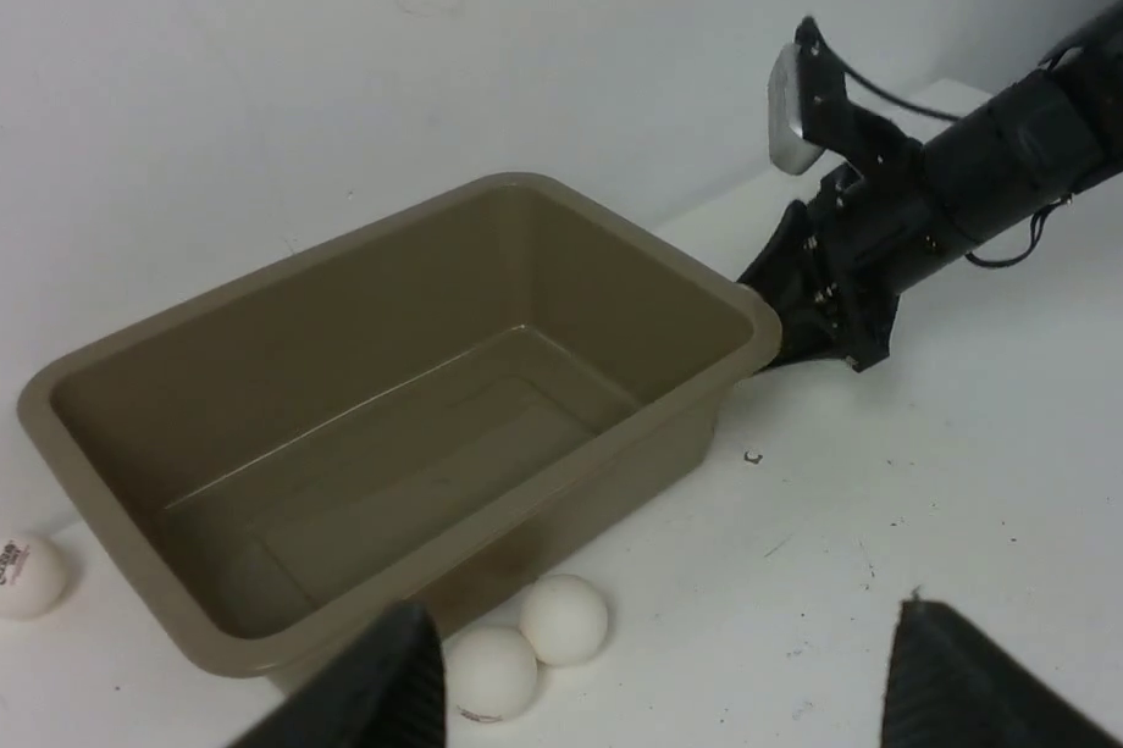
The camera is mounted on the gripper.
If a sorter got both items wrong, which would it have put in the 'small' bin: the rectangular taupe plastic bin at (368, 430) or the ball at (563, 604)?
the rectangular taupe plastic bin
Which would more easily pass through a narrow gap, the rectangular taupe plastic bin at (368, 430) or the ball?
the ball
